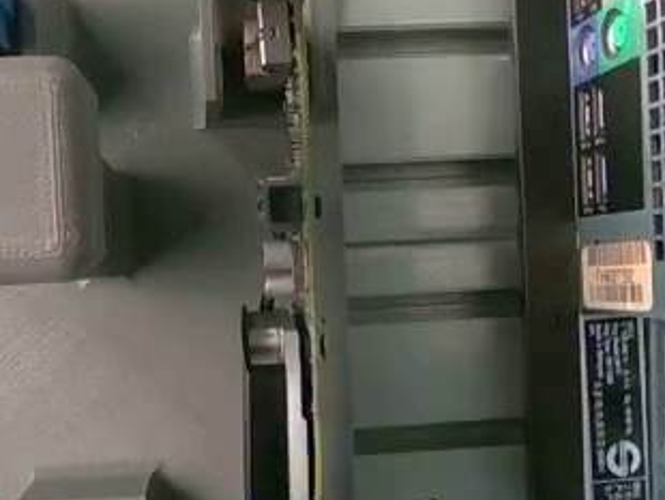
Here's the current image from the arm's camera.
Input: I need the actual distance from the spot at pixel (56, 391) to the spot at pixel (556, 1), not the on-screen one. (in cm) No need to be exact. Number only.
Output: 18
Input: Which has the larger distance to the camera, the grey holder tray seen at (43, 391) or the gpu seen at (284, 413)?
Output: grey holder tray
Input: Please determine how far apart the gpu seen at (284, 413) and the grey holder tray seen at (43, 391) are. (in cm) No need to be exact. Number only.
Output: 10
Input: Can you estimate how far the spot at pixel (95, 370) is from the spot at pixel (247, 318)? (in cm) No need to be exact. Number only.
Output: 8
